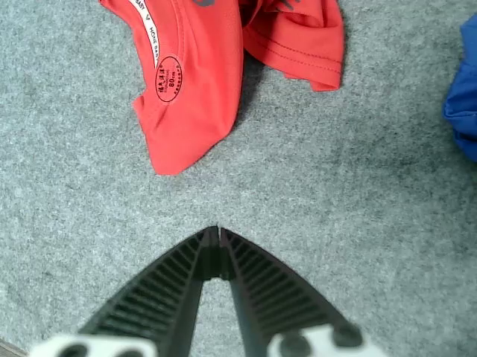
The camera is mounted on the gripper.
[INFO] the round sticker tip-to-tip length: 1.3 inches
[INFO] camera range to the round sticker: 9.9 inches
